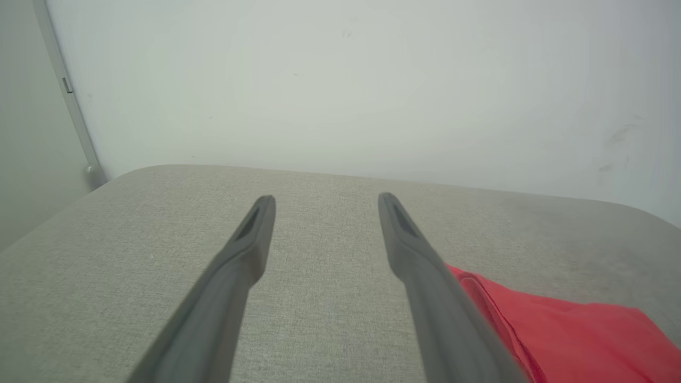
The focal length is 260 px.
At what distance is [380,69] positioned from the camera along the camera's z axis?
59.5cm

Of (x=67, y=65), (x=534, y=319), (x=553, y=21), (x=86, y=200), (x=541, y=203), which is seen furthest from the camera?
(x=67, y=65)

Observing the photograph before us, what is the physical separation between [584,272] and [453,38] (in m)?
0.499

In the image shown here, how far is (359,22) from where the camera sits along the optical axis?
0.554 m

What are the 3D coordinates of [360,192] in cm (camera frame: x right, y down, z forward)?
(3.7, 1.7, 45.4)

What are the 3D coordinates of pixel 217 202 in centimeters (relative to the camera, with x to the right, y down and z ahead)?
(-18.1, 3.1, 38.6)

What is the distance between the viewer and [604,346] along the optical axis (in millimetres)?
221

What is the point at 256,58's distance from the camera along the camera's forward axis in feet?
1.944

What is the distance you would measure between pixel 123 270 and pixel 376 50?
1.918ft

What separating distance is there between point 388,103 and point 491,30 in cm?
26.6

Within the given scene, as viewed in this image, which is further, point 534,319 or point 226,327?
point 534,319

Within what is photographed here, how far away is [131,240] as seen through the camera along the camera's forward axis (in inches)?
11.96

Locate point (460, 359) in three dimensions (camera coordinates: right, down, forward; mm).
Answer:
(25, 37, 53)

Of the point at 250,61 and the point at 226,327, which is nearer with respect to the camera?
the point at 226,327

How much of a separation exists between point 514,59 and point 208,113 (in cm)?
73.8

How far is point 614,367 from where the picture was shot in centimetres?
20.5

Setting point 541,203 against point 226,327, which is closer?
point 226,327

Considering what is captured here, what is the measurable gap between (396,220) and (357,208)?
0.314 meters

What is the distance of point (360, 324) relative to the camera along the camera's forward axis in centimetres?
23.4

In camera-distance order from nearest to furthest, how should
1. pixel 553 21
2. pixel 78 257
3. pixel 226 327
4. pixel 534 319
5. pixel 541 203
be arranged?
pixel 226 327 < pixel 534 319 < pixel 78 257 < pixel 541 203 < pixel 553 21

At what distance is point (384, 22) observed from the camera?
55.3 cm

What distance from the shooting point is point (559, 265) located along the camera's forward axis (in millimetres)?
321

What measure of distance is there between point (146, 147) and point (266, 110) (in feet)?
1.213
